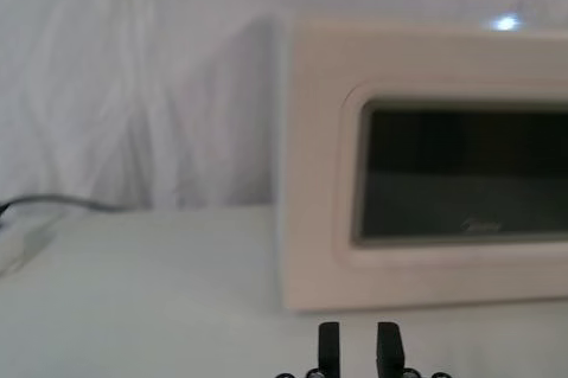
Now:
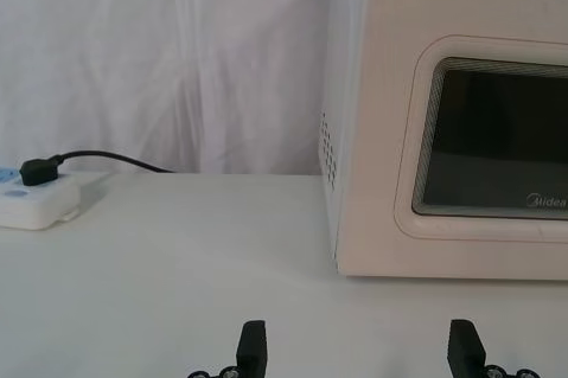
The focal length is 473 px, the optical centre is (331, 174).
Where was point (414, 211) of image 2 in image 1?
[354, 245]
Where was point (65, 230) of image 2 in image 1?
[9, 283]
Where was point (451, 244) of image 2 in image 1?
[393, 274]
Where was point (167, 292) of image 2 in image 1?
[114, 341]
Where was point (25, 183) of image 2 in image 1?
out of view
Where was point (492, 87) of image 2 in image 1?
[418, 124]
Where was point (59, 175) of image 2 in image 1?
[0, 226]
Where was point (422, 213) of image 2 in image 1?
[362, 246]
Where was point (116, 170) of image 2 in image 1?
[66, 211]
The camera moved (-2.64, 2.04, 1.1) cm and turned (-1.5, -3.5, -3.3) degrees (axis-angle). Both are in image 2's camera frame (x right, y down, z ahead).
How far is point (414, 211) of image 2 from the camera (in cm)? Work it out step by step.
Same point in image 1: (354, 245)
Lens distortion: small
Corrected for the turn = (354, 245) rotated by (1.5, 3.5, 3.3) degrees = (379, 235)
Disparity in x = 379 - 414 = -35 px
Pixels from centre = 379 - 331 = 48 px
Depth = (focal length * move right - pixels from centre * move ahead) / disparity = (473 * (-2.64) - 48 * 1.1) / (-35) = (-1248.72 - 52.8) / (-35) = -1301.52 / (-35) = 37.2 cm
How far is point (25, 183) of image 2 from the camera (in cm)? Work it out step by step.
Same point in image 1: out of view, so can't triangulate
Depth: about 45.9 cm
